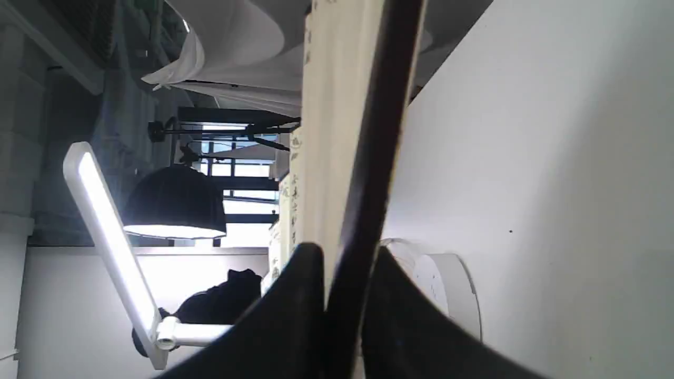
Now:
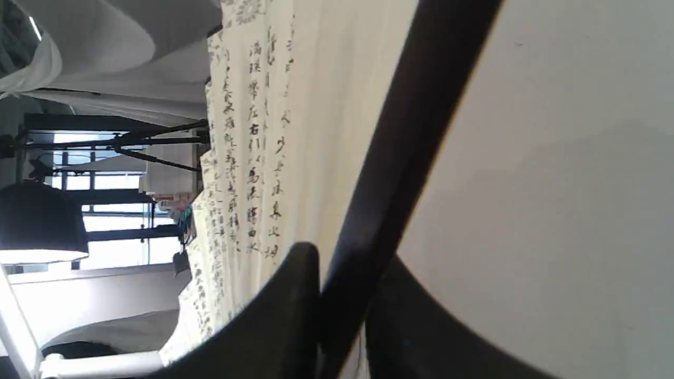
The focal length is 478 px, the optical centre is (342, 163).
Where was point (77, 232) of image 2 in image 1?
[217, 213]
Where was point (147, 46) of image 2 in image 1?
[277, 39]
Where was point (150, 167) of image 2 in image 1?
[279, 155]
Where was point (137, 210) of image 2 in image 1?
[270, 197]
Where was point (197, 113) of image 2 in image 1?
hidden
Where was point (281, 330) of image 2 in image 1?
on the gripper
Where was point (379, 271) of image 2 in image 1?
on the gripper
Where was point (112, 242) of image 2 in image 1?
[247, 224]
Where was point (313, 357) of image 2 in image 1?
on the gripper
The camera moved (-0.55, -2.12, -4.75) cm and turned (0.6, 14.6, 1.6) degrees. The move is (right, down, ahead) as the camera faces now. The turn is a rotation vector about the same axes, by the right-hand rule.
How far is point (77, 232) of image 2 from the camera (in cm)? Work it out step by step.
Same point in image 1: (217, 213)
Lens distortion: small
Without the rotation = (217, 213) rotated by (-0.6, -14.6, -1.6) degrees = (76, 229)
Disparity in y = 229 - 232 = -3 px, too small to triangulate
Depth by eye ≈ 336.0 cm
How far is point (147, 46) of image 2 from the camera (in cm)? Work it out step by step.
Same point in image 1: (277, 39)
Lens distortion: small
Without the rotation = (277, 39) rotated by (-0.6, -14.6, -1.6) degrees = (142, 39)
Disparity in y = 39 - 46 = -7 px, too small to triangulate
Depth by eye ≈ 217.2 cm
